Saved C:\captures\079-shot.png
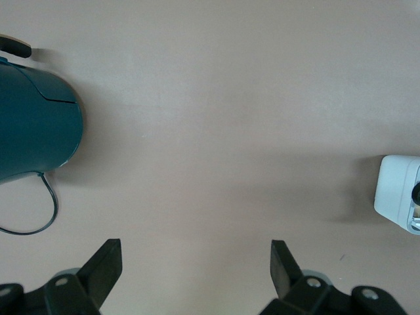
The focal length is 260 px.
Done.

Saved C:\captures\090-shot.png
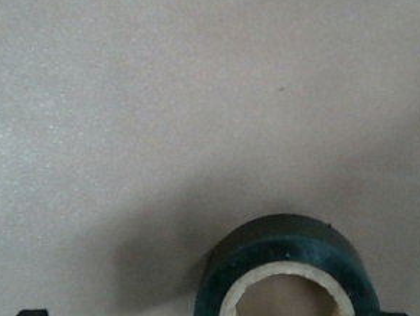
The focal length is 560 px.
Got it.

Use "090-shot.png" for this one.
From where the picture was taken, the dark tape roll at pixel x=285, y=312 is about 16.7 cm away.
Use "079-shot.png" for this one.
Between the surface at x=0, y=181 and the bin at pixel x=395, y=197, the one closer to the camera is the surface at x=0, y=181.
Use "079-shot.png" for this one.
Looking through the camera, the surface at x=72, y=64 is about 56.2 cm away.
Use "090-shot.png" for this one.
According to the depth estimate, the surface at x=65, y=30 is 15.6 cm from the camera.
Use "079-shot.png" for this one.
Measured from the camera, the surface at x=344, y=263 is 63.1 cm away.
